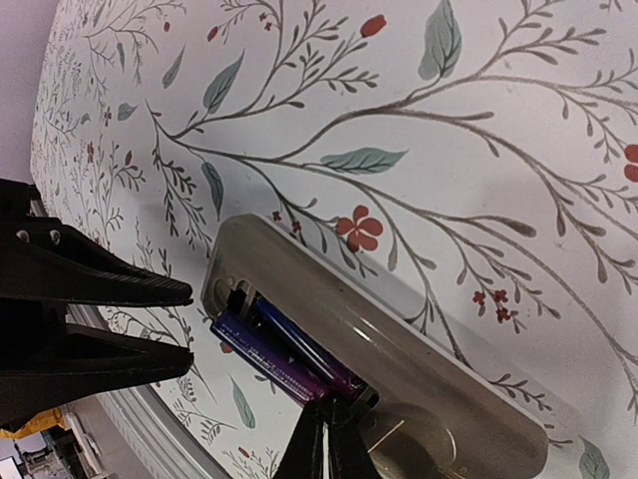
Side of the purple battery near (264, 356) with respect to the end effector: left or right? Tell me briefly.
From what I can see, left.
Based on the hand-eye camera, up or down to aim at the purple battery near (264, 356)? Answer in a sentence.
That's a move up.
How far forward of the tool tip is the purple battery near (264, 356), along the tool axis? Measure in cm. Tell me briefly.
Approx. 1.3 centimetres.
